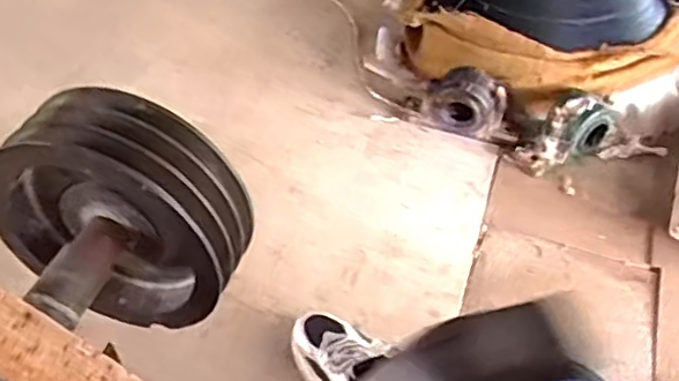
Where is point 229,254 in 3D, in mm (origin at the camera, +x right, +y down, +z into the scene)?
(-102, 59, 638)

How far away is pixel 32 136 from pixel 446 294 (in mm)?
732

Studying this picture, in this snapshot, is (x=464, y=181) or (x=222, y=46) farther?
(x=222, y=46)

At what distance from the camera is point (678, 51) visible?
1397mm

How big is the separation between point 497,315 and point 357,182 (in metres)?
1.089

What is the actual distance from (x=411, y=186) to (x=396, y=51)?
410 mm

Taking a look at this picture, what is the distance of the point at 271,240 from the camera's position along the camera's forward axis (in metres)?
1.191

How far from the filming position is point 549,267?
1182mm

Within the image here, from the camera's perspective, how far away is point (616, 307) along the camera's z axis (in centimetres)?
112.3

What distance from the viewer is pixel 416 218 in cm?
123.8

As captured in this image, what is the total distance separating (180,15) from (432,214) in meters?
0.808

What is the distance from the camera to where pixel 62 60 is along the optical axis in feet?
4.772

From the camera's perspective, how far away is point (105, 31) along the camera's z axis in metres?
1.493

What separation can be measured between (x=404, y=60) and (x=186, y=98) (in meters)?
0.494

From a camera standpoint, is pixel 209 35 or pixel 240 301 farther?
pixel 209 35

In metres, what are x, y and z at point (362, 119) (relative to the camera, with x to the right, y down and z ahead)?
(0.047, -0.147, 1.426)

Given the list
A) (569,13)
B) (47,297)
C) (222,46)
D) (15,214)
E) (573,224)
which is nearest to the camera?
(47,297)

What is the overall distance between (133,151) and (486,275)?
74.0 cm

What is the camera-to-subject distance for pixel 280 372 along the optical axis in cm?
102.5

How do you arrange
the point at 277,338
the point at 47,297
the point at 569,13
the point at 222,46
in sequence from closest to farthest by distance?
the point at 47,297, the point at 277,338, the point at 569,13, the point at 222,46

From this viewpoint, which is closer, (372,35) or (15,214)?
(15,214)

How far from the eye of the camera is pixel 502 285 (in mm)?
1149

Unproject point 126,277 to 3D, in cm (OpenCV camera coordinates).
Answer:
(-22.7, 9.3, 73.6)
